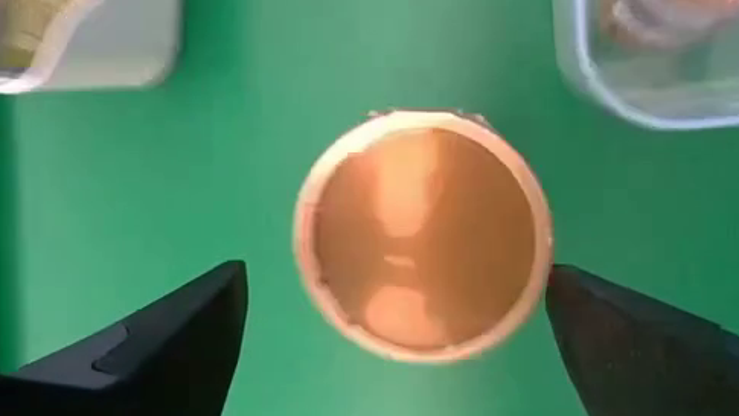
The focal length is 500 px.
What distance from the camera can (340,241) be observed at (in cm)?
11.8

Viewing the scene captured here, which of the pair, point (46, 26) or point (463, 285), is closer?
point (463, 285)

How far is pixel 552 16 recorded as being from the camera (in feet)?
0.657

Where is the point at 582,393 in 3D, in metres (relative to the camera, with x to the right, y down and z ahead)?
(0.040, 0.035, 0.095)

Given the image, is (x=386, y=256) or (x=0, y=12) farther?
(x=0, y=12)

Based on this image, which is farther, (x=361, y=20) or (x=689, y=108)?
(x=361, y=20)

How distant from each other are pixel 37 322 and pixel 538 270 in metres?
0.298

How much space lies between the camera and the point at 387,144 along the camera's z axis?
0.112m

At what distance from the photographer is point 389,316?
0.119m

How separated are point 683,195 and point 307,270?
165 mm

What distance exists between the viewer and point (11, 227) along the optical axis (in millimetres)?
274

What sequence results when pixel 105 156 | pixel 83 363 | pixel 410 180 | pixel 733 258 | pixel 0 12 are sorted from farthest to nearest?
pixel 105 156 → pixel 733 258 → pixel 0 12 → pixel 410 180 → pixel 83 363

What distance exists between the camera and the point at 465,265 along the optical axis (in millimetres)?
114

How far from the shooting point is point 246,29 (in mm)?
226

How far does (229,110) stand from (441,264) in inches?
6.23

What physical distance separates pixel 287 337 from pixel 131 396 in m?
0.197

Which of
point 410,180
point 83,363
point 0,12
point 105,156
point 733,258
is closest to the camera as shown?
point 83,363

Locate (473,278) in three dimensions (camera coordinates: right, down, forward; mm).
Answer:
(23, 16, 114)

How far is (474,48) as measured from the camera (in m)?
0.208

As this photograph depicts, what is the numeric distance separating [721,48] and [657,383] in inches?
6.66

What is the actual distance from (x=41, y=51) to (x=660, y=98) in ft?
0.802

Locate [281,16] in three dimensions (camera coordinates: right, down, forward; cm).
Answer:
(-4.1, -8.8, 22.2)

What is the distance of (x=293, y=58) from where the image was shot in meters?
0.224
